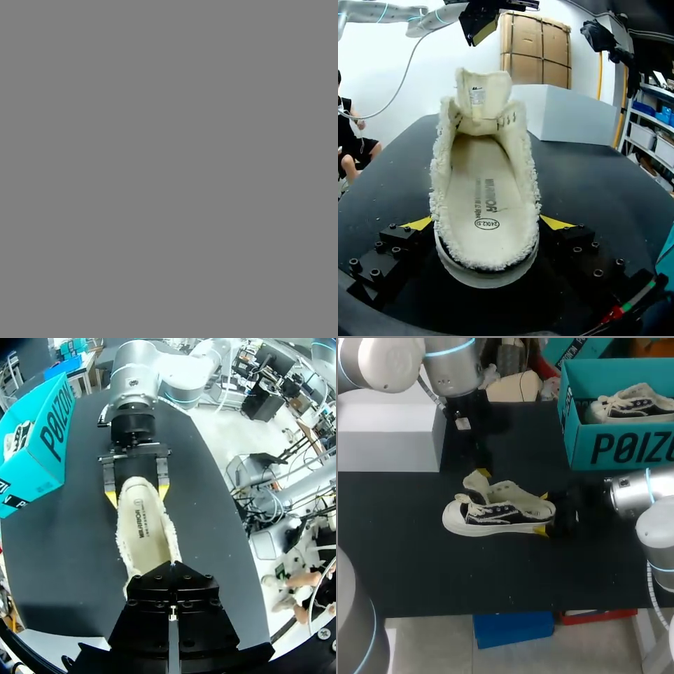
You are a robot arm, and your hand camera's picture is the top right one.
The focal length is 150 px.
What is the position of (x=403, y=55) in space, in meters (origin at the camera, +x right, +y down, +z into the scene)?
(-1.002, -1.176, 0.909)

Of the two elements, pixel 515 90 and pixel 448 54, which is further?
pixel 448 54

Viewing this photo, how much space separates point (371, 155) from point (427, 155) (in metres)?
1.25

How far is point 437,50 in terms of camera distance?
1.01 metres

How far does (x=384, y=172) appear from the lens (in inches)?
6.83

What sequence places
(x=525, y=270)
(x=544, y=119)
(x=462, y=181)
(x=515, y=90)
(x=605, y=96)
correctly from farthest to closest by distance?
(x=605, y=96)
(x=515, y=90)
(x=544, y=119)
(x=462, y=181)
(x=525, y=270)

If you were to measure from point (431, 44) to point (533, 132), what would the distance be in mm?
1501

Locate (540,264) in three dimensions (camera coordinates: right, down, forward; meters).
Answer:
(0.030, 0.077, 0.099)

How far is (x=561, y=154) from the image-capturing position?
298 mm

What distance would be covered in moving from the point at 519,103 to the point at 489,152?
0.239 feet

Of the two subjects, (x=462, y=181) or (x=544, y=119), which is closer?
(x=462, y=181)

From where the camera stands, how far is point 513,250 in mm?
79

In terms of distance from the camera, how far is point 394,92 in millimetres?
1078

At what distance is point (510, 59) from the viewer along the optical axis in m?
1.14

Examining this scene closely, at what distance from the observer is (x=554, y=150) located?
0.32 m

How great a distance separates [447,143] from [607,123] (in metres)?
0.49

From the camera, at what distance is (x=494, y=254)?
75mm

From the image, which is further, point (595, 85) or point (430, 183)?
point (595, 85)

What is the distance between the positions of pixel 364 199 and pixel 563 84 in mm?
1794

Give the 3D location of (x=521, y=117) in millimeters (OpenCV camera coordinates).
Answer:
(15, -45, 129)

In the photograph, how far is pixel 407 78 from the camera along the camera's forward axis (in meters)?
1.05

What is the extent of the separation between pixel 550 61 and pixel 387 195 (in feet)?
5.63

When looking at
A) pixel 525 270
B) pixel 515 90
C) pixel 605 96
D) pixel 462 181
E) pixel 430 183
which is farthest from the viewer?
pixel 605 96
